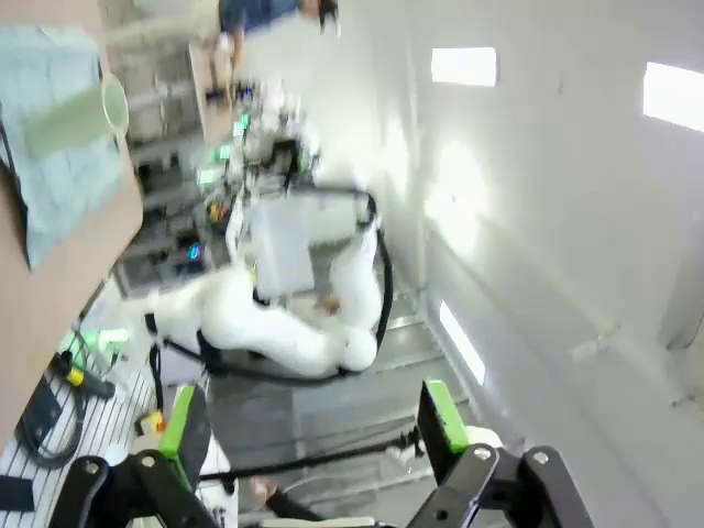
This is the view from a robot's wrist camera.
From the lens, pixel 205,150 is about 2.42 m away.
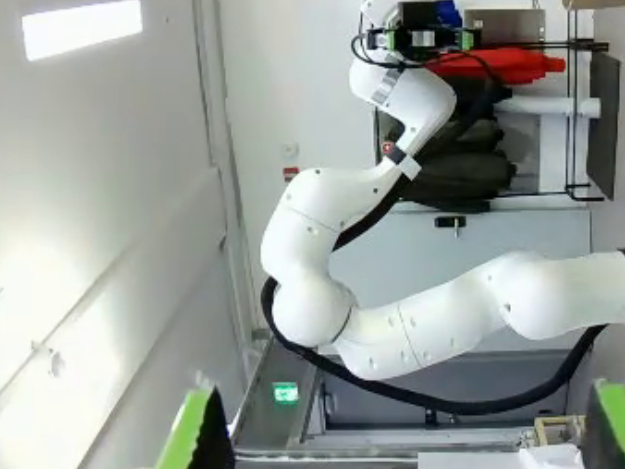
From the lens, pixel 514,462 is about 1.30 m away.
